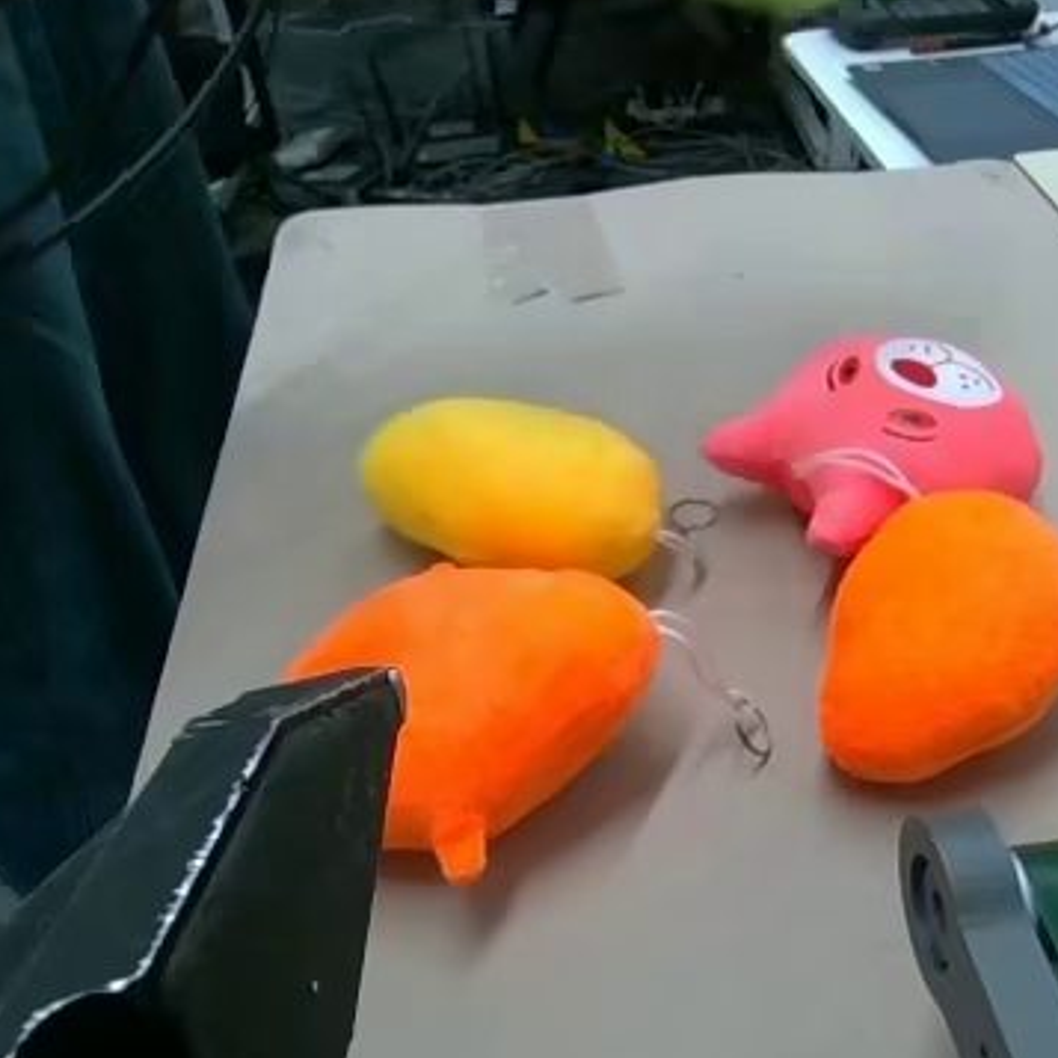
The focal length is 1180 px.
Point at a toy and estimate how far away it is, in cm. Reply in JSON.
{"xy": [878, 425], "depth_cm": 36.7}
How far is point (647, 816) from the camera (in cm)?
30.6
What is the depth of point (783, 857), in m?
0.29
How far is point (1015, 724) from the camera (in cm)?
30.3
